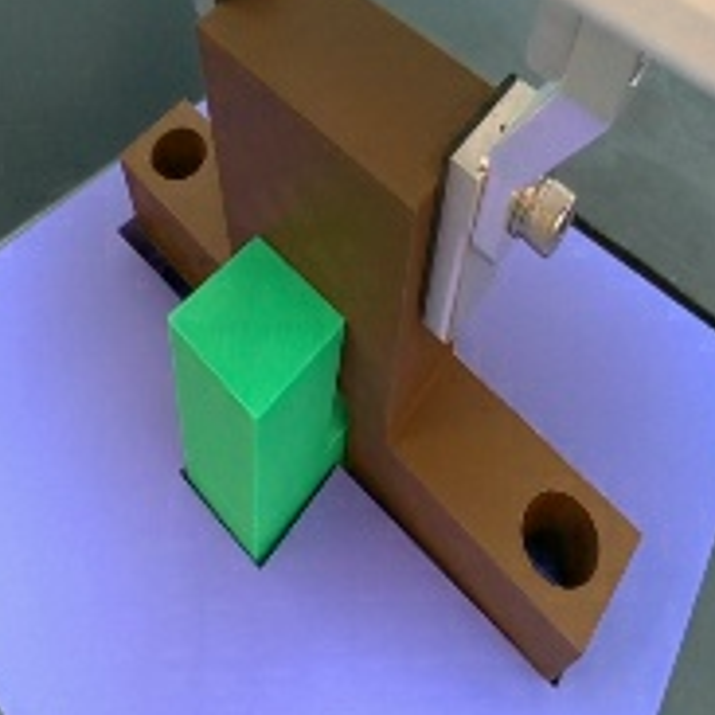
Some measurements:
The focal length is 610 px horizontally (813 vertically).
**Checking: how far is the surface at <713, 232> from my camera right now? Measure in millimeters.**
310 millimeters

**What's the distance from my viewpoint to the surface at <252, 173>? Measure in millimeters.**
141 millimeters

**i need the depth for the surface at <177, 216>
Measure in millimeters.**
195 millimeters

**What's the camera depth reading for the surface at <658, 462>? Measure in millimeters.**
207 millimeters

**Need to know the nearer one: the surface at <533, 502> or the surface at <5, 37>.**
the surface at <533, 502>

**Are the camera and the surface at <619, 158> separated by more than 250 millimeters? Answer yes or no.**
yes

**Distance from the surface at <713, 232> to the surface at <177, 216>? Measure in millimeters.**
261 millimeters

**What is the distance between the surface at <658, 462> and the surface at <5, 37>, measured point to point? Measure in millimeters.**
291 millimeters

